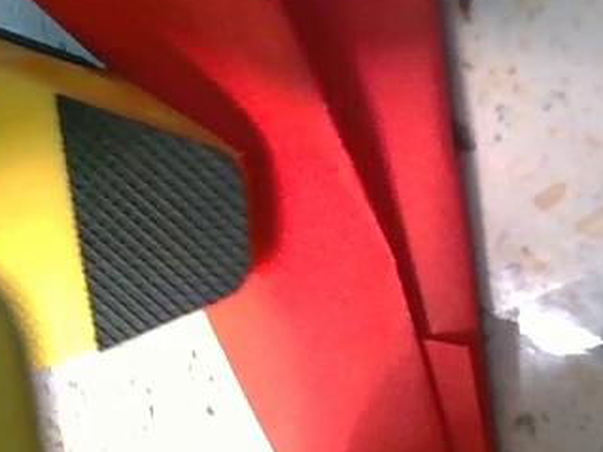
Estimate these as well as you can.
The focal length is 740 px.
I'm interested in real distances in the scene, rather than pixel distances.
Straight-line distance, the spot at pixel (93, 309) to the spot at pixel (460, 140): 4 cm.
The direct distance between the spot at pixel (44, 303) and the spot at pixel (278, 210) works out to 3 cm.
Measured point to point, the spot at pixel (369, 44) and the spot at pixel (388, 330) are 3 cm apart.
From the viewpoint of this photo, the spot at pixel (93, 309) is 8 cm away.
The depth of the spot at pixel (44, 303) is 8 cm.
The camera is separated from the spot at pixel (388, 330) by 7 cm.
